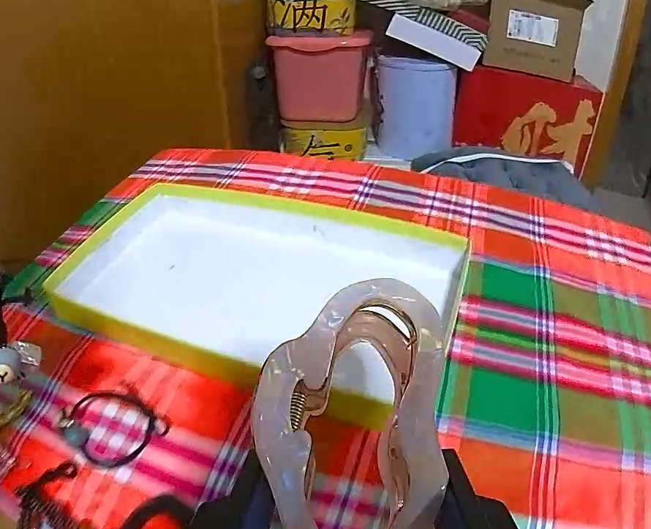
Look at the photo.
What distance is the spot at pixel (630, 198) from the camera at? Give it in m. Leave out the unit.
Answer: 1.527
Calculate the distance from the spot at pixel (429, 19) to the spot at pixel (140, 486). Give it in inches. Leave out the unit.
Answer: 39.5
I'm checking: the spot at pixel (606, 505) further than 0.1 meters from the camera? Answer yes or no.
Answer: Yes
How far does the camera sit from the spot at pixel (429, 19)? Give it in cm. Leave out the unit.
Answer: 87.9
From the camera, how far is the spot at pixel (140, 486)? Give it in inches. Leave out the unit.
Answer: 7.9
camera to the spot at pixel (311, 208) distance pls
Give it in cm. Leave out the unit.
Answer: 34.6
